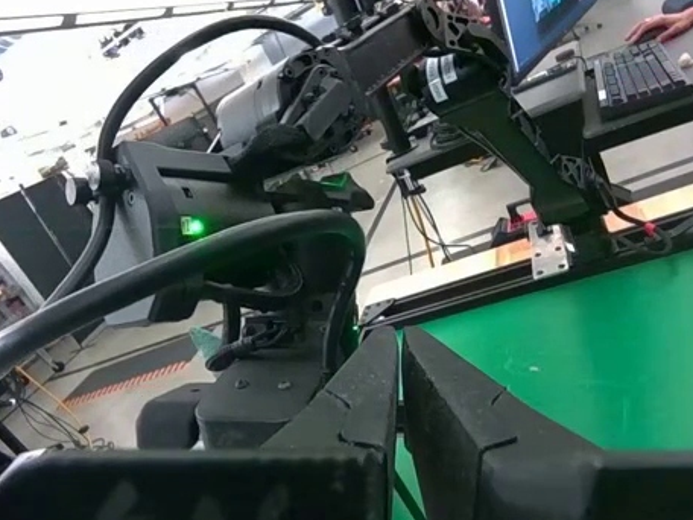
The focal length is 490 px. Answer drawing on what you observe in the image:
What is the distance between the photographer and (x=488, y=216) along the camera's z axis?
10.014ft

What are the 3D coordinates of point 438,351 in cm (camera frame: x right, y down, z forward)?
(1.7, 1.7, 9.0)

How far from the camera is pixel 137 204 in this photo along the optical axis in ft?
0.643

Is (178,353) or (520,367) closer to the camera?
(520,367)

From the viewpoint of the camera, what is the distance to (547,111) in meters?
1.001

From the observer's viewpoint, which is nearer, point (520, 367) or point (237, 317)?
point (237, 317)

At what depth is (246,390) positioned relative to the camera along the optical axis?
0.217 meters

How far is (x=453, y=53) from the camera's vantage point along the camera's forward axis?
1.389 feet

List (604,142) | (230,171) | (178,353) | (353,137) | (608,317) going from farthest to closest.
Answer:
(178,353), (604,142), (608,317), (353,137), (230,171)

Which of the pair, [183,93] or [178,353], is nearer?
[178,353]

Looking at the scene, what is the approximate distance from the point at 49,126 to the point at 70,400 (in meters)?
2.793

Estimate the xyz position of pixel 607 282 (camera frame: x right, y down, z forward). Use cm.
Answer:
(34.2, 2.9, 63.8)

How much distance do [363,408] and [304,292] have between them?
0.177m

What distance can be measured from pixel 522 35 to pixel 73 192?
35.91 inches

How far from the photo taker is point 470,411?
0.221ft

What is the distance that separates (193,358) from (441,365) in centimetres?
361.4

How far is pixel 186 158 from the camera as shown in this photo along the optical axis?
22.2 cm

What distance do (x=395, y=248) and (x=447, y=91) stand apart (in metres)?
2.982

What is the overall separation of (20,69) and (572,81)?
5.390 metres

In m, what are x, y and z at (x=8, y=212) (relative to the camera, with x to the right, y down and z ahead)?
(-3.266, -0.462, 4.761)

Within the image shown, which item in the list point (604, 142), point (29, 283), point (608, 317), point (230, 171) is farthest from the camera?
point (29, 283)

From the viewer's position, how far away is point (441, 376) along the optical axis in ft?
0.260

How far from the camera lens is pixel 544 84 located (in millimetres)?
1138
